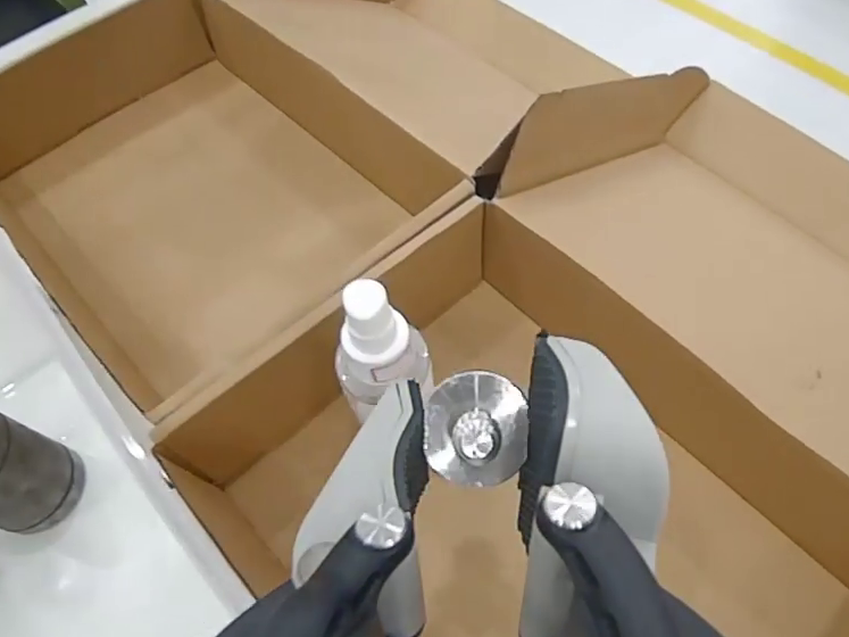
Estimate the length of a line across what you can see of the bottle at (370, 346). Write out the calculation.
Real span ≈ 3.4 cm
Edges: (335, 361), (415, 328)
Span in pixels = √((415 - 335)² + (361 - 328)²) = 87 px
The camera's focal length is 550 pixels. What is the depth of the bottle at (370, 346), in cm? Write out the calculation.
Depth = focal length · real span / span in pixels = 550 · 3.4 / 87 = 21.5 cm
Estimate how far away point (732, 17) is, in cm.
167.9
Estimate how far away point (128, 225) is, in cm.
37.8
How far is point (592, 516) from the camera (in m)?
0.088
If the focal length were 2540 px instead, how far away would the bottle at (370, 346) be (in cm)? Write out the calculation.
Depth = focal length · real span / span in pixels = 2540 · 3.4 / 87 = 99.3 cm
